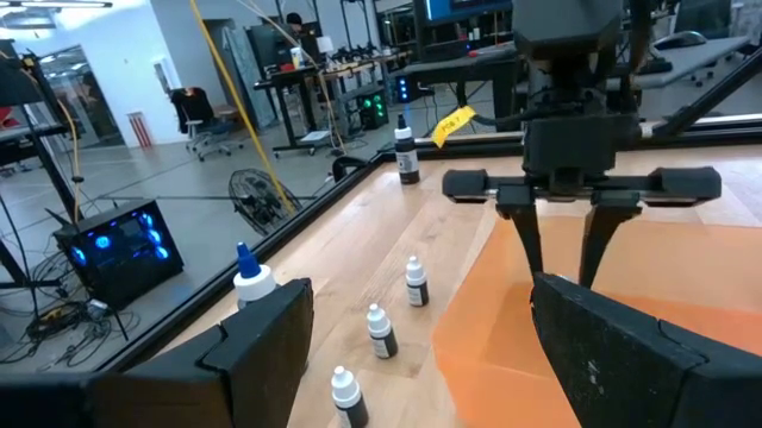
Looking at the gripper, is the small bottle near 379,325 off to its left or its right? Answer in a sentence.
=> The small bottle near 379,325 lies to the gripper's left.
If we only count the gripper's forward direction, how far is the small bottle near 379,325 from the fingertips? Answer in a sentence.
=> Moving straight along its axis, the tool tip reaches the level of the small bottle near 379,325 after 15.6 centimeters.
